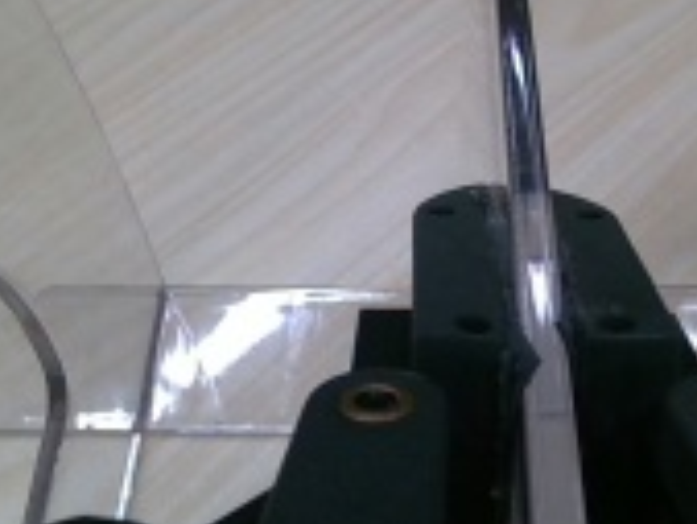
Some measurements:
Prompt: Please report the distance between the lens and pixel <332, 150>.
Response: around 10.7 in

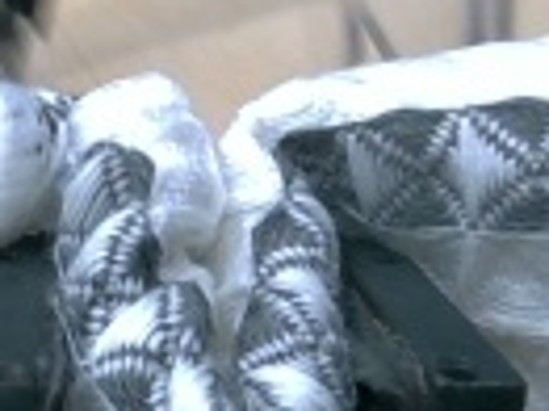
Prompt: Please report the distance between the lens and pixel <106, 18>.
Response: around 15.9 in

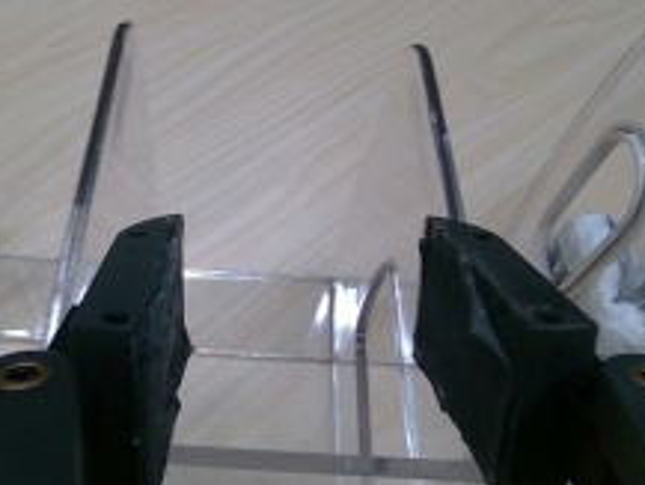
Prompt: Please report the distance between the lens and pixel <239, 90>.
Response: around 14.4 in

